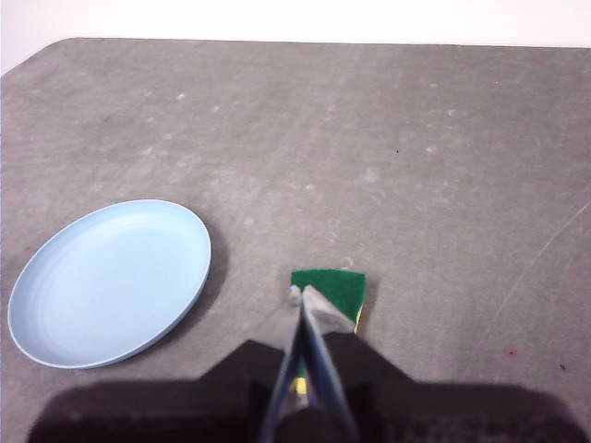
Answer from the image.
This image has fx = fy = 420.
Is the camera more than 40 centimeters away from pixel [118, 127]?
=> yep
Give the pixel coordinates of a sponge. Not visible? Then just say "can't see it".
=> [331, 290]
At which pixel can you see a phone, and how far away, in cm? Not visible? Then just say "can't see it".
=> can't see it
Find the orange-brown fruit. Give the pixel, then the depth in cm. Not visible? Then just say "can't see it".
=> can't see it
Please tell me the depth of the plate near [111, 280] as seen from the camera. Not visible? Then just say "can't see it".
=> The plate near [111, 280] lies at roughly 43.6 centimeters from the camera.
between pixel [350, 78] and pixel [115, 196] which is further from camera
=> Of the two, pixel [350, 78] and pixel [115, 196], the farther is pixel [350, 78].
